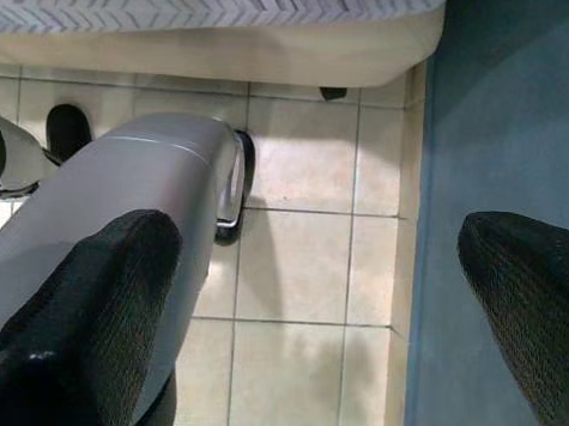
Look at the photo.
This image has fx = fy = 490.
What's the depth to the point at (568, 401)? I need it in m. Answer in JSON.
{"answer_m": 0.070}
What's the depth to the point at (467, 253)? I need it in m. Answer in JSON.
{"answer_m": 0.103}
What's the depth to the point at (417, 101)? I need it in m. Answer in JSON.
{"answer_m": 0.702}
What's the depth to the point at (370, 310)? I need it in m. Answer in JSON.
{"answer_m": 0.804}
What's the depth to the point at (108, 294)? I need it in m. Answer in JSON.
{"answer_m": 0.071}
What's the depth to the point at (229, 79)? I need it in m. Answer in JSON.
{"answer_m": 0.713}
